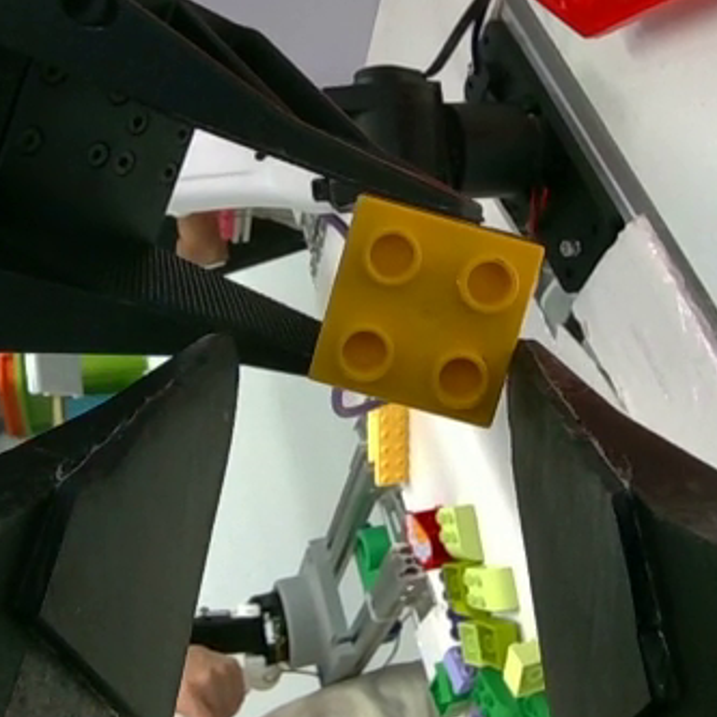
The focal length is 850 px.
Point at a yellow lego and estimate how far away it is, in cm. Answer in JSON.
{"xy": [433, 291], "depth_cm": 13.7}
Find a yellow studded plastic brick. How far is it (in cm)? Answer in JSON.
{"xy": [524, 675], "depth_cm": 62.1}
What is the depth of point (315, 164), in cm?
15.6
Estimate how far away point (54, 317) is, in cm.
14.9
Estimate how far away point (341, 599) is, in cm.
105.6
